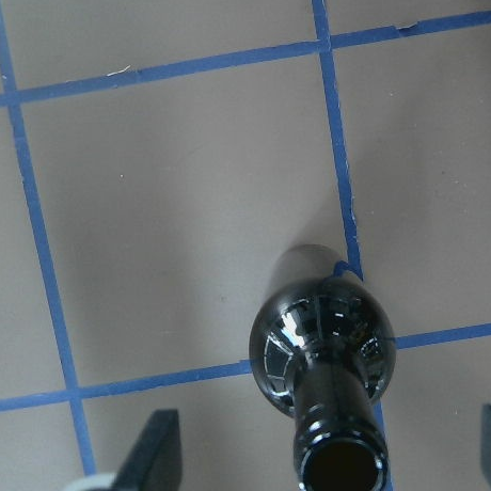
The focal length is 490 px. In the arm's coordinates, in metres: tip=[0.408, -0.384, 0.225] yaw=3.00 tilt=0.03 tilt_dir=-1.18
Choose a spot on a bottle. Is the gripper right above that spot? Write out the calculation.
Bottle: at (322, 347)
Where the gripper would land: (328, 417)
Offset right in the image ≈ 0.001 m
Offset up in the image ≈ 0.007 m
Image right, in the arm's axes = (cos(yaw), sin(yaw)) = (cos(3.00), sin(3.00)) = (-0.990, 0.141)
Image up, in the arm's axes = (-sin(yaw), cos(yaw)) = (-0.141, -0.990)
Move = offset right × image right + offset up × image up = 0.001 × (-0.990, 0.141) + 0.007 × (-0.141, -0.990) = (-0.002, -0.007) m
Goal = tip + move = (0.408, -0.384) + (-0.002, -0.007) = (0.406, -0.391) m
Distance to move = √((-0.002)² + (-0.007)²) = 0.007 m
Lined up (within 0.02 m)? 0.007 < 0.02, so yes
